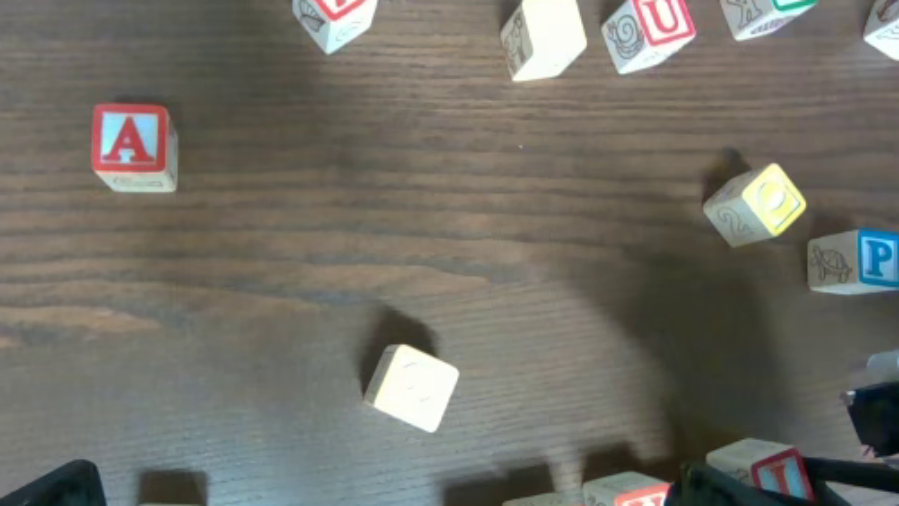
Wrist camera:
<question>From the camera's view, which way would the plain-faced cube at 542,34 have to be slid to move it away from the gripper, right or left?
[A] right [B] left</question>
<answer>[A] right</answer>
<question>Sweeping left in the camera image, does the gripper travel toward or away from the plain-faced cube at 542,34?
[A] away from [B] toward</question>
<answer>[A] away from</answer>
